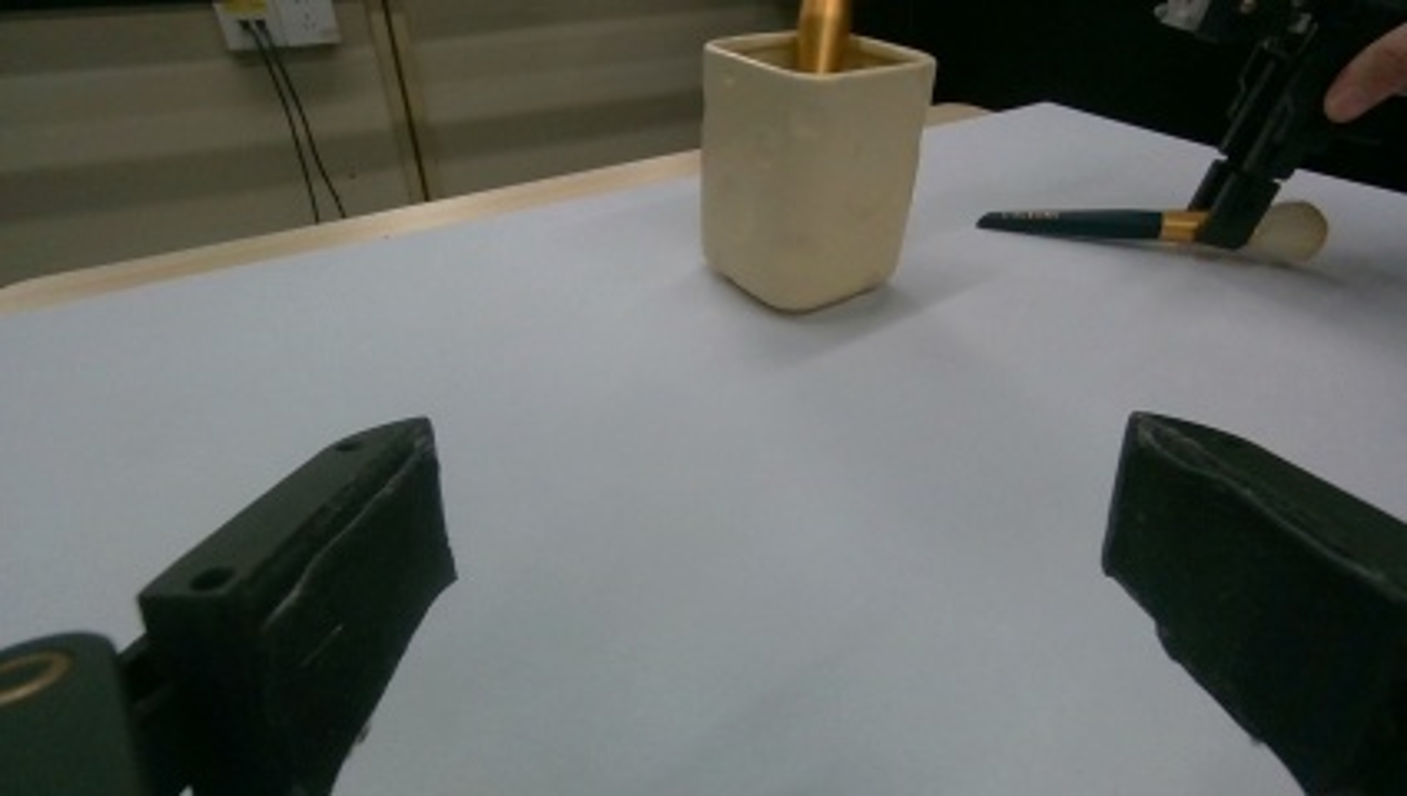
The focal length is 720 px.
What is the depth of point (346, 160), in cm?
131.7
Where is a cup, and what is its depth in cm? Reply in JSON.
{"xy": [814, 137], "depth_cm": 28.5}
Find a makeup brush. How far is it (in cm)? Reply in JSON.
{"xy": [1292, 233], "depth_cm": 38.3}
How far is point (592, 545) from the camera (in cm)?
22.4
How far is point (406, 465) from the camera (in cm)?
8.2
